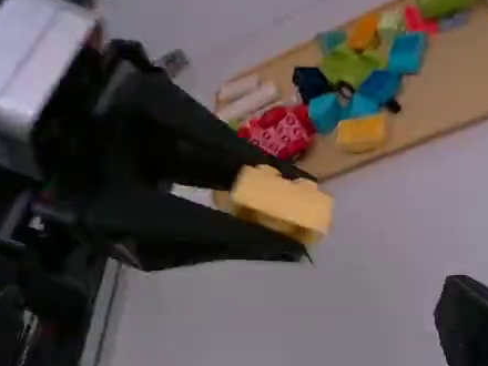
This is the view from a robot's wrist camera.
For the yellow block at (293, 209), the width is 1.8 centimeters.
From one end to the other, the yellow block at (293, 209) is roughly 3.5 centimeters.
